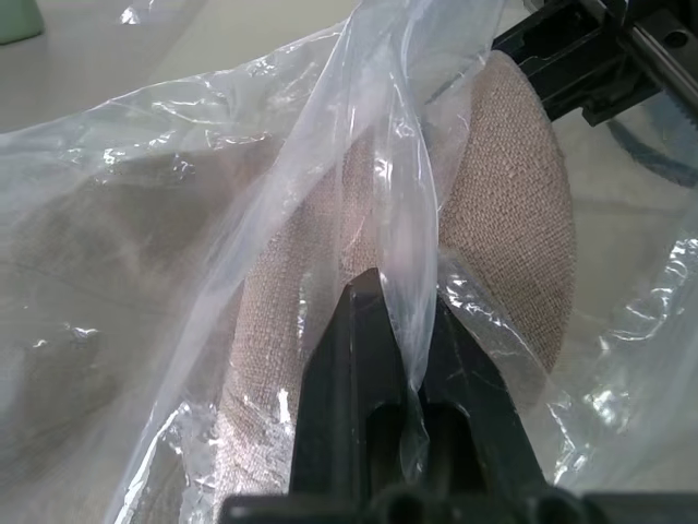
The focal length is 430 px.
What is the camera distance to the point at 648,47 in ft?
0.39

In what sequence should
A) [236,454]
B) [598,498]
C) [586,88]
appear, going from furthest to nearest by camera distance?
1. [586,88]
2. [236,454]
3. [598,498]

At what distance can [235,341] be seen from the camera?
9.9cm

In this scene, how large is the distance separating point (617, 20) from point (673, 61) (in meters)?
0.02

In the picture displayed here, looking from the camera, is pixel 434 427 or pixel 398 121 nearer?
pixel 434 427

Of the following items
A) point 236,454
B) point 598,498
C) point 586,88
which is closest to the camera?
point 598,498

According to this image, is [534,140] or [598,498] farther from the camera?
[534,140]

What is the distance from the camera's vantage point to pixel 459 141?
111 millimetres

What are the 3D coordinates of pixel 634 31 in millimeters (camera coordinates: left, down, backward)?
(-82, -67, -123)

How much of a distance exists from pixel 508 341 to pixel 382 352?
44 millimetres

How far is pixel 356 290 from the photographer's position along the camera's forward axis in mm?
79

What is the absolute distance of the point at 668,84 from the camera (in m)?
0.11

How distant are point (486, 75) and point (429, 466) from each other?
10.2 cm

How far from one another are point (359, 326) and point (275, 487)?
0.124 feet

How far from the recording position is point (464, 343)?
6.8 cm

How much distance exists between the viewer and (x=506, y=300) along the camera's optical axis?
0.10 metres

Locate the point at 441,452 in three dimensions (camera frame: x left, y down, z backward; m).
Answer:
(-0.013, 0.027, -0.062)

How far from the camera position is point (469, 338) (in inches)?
2.72

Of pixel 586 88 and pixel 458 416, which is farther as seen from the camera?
pixel 586 88

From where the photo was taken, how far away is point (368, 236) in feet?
0.32

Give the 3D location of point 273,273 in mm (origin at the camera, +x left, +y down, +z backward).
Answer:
(18, 2, -103)

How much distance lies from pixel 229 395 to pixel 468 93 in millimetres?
97

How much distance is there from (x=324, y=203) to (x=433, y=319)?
0.167 ft
